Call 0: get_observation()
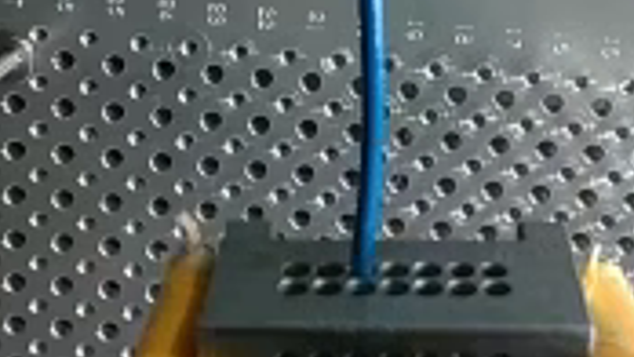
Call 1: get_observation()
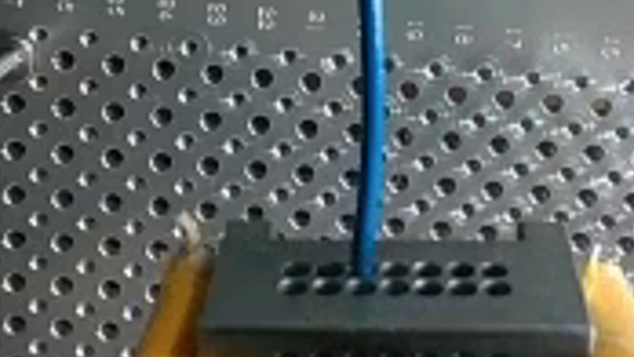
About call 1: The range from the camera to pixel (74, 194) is 46.8 centimeters.
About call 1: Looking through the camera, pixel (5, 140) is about 46.1 centimeters away.
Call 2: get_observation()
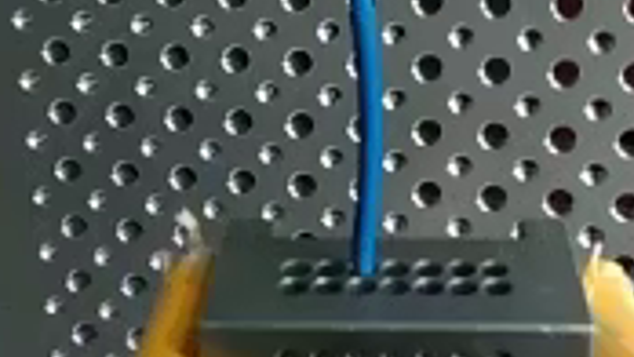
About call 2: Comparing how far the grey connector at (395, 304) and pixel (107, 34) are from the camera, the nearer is the grey connector at (395, 304).
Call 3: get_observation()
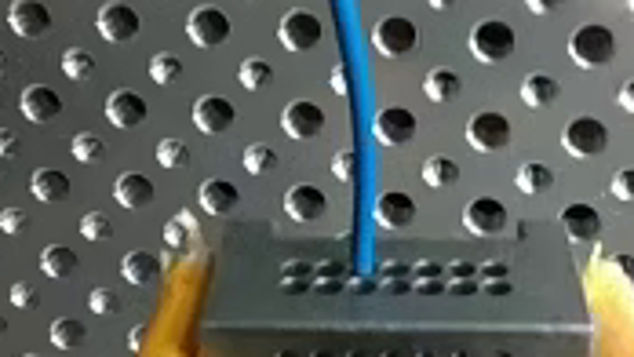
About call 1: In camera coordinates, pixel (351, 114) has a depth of 45.1 centimeters.
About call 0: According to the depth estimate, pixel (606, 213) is 46.1 centimeters from the camera.
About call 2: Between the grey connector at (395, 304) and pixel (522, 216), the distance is 22.3 centimeters.
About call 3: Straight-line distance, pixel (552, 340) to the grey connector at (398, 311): 1.6 centimeters.
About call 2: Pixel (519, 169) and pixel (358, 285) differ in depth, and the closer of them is pixel (358, 285).
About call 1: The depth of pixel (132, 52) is 44.6 centimeters.
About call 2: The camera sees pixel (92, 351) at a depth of 38.9 centimeters.
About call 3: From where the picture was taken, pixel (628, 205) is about 22.9 centimeters away.
